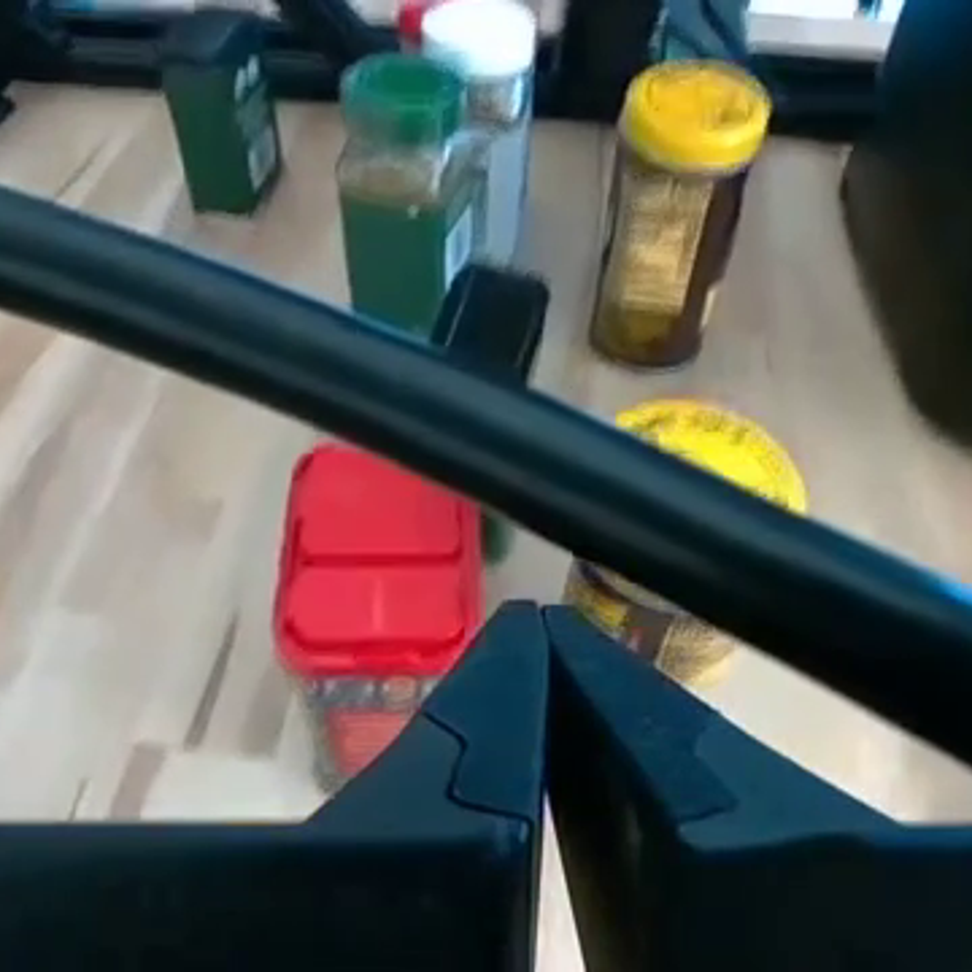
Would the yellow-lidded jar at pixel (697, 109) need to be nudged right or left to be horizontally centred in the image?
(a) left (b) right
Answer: (a)
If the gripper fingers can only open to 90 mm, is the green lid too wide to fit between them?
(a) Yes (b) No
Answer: (b)
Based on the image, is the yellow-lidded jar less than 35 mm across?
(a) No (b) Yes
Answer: (a)
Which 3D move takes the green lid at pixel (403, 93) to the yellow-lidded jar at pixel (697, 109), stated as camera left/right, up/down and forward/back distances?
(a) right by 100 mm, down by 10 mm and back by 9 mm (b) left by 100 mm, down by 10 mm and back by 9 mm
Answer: (a)
